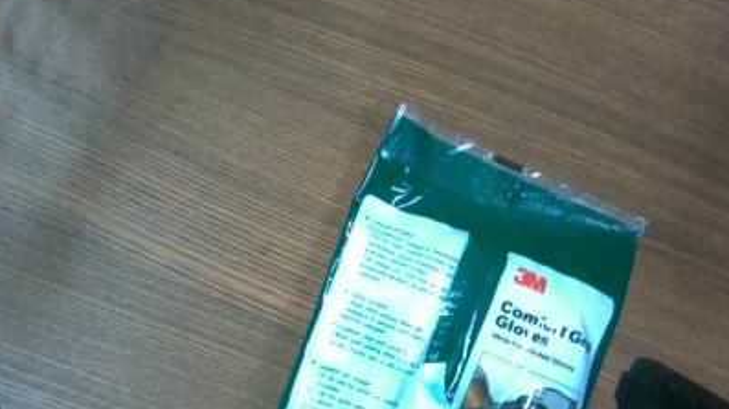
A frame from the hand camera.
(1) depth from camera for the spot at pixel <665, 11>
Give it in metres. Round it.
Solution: 0.33
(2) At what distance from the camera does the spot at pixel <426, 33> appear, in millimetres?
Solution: 304
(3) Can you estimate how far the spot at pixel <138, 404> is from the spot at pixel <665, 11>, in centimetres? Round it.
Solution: 33
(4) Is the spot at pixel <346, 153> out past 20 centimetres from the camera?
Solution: Yep
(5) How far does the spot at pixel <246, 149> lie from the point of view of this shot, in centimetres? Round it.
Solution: 28
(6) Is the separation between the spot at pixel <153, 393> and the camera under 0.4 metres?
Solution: Yep
